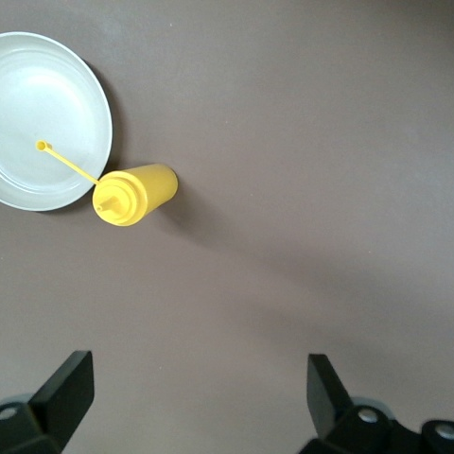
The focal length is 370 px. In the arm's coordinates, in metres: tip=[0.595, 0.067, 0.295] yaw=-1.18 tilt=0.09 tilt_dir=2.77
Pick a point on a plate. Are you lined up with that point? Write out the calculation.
Plate: at (22, 90)
Spot straight below the gripper: (231, 232)
Gap right in the image ~ -0.247 m
Gap up in the image ~ 0.173 m
Image right, in the arm's axes = (cos(yaw), sin(yaw)) = (cos(-1.18), sin(-1.18)) = (0.381, -0.925)
Image up, in the arm's axes = (-sin(yaw), cos(yaw)) = (0.925, 0.381)
Move = gap right * image right + gap up * image up = -0.247 * (0.381, -0.925) + 0.173 * (0.925, 0.381) = (0.066, 0.294) m
Target = tip + move = (0.595, 0.067) + (0.066, 0.294) = (0.661, 0.361) m
Length of the move = sqrt(0.066**2 + 0.294**2) = 0.301 m
Lined up (within 0.02 m)? 0.301 >= 0.02, so no
